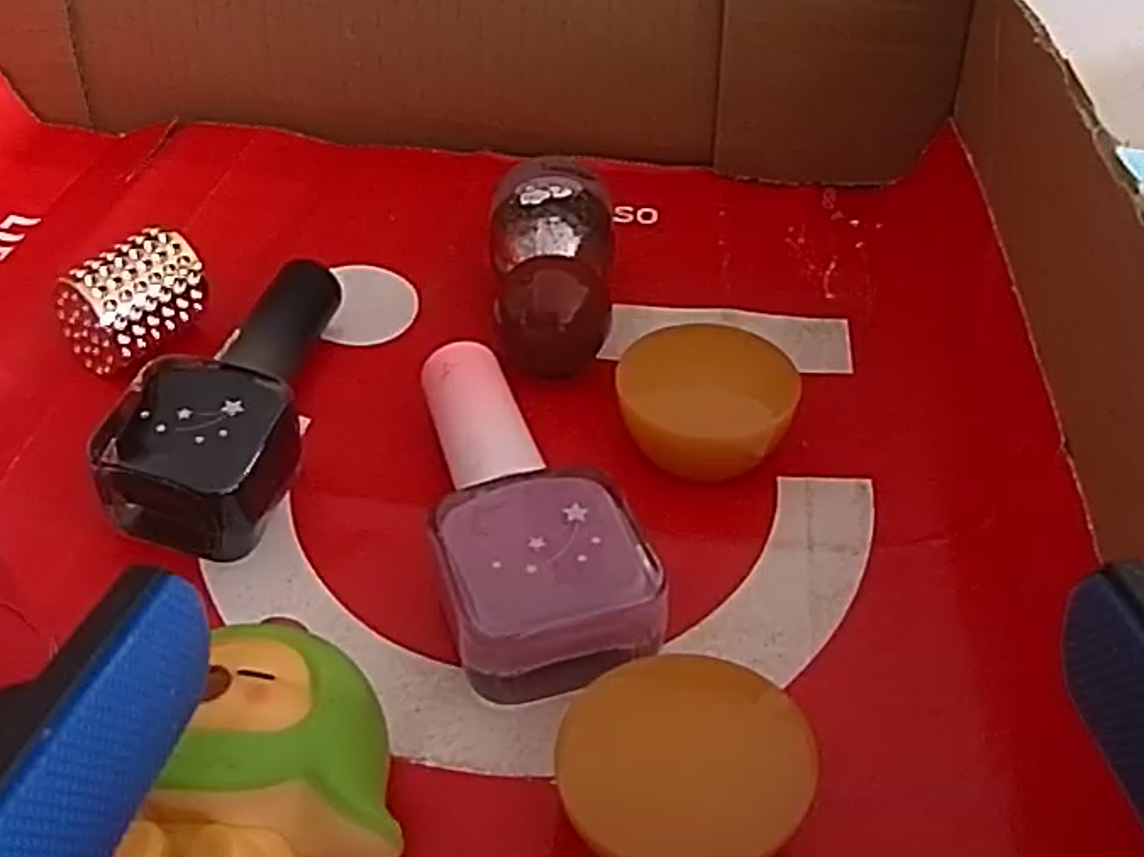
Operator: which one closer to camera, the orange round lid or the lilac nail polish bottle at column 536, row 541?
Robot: Between the lilac nail polish bottle at column 536, row 541 and the orange round lid, the nearer to the camera turns out to be the orange round lid.
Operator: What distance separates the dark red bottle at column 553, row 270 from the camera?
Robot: Seen from the camera, the dark red bottle at column 553, row 270 lies at a depth of 22.8 centimetres.
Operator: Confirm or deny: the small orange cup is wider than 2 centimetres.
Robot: yes
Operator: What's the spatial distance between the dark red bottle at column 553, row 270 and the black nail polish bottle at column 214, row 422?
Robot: The Euclidean distance from the dark red bottle at column 553, row 270 to the black nail polish bottle at column 214, row 422 measures 8.2 centimetres.
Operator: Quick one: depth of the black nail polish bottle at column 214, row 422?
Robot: From the lens, the black nail polish bottle at column 214, row 422 is about 18.1 centimetres away.
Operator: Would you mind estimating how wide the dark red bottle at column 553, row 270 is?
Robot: A grasp on the dark red bottle at column 553, row 270 requires a jaw opening of about 2.8 centimetres.
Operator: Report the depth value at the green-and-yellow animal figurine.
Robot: The green-and-yellow animal figurine has a depth from the camera of 11.2 centimetres.
